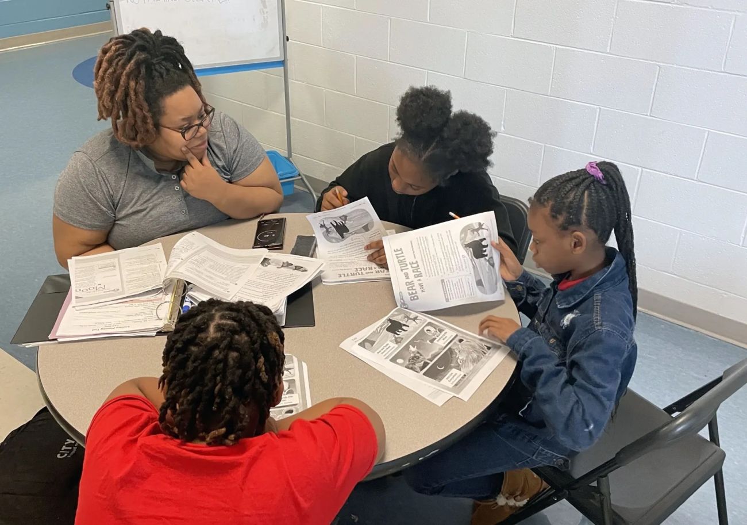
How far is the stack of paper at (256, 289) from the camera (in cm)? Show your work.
Endpoints: (190, 294), (322, 262)
True size ≈ 32.7 cm
Apparent size = √((322 - 190)² + (294 - 262)²) = 136 px
Focal length ≈ 630 px
Distance = focal length × true size / apparent size = 630 × 32.7 / 136 = 151.5 cm
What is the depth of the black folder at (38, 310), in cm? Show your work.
Endpoints: (65, 274), (28, 343)
True size ≈ 18.0 cm
Apparent size = √((65 - 28)² + (343 - 274)²) = 78 px
Distance = focal length × true size / apparent size = 630 × 18.0 / 78 = 145.4 cm
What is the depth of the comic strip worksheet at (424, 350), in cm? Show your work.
Endpoints: (340, 344), (508, 351)
True size ≈ 35.1 cm
Apparent size = √((508 - 340)² + (351 - 344)²) = 168 px
Distance = focal length × true size / apparent size = 630 × 35.1 / 168 = 131.6 cm
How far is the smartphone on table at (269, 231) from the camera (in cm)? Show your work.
Endpoints: (255, 234), (284, 234)
True size ≈ 8.4 cm
Apparent size = 284 - 255 = 29 px
Distance = focal length × true size / apparent size = 630 × 8.4 / 29 = 182.5 cm
